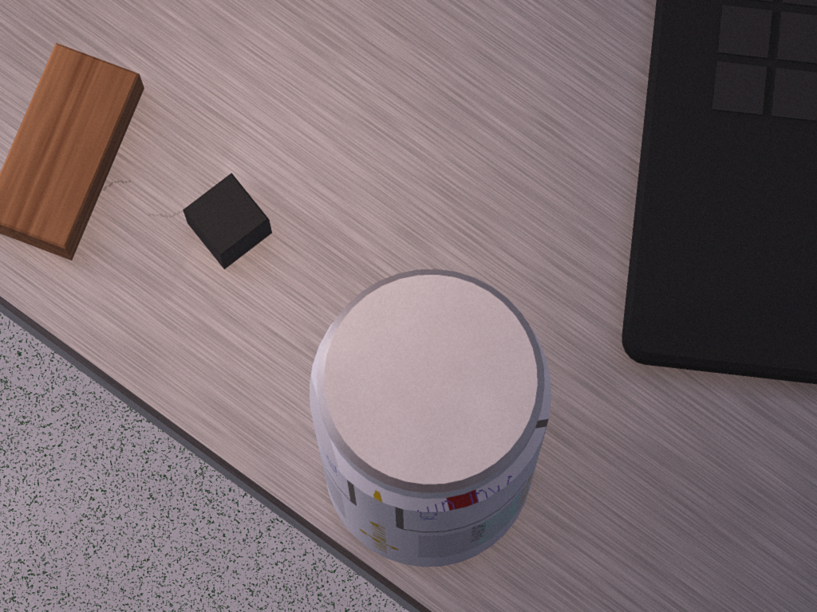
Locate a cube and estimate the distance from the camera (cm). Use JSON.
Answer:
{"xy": [227, 221], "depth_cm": 89.3}

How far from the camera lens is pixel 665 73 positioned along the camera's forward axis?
91.0 centimetres

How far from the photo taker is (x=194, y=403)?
90.1 centimetres

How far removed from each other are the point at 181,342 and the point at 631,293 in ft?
0.472

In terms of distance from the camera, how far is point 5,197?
0.896 meters

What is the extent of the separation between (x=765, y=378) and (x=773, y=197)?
5.8 centimetres

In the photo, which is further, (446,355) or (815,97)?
(815,97)

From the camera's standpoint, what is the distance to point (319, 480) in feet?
2.938

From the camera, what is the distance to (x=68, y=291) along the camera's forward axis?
908mm

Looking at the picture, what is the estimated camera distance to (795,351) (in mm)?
891

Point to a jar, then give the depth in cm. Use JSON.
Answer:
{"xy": [429, 415], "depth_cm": 74.5}

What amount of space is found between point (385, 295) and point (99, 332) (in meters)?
0.180

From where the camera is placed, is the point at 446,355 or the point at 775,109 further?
the point at 775,109

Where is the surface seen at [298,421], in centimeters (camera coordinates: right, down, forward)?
(-3.5, 3.7, 89.9)

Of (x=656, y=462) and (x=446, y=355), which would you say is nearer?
(x=446, y=355)

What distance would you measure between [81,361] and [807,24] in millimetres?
256

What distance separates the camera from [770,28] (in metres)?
0.912

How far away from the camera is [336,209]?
914 mm

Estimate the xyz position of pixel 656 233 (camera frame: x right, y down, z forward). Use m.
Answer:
(0.078, -0.023, 0.899)
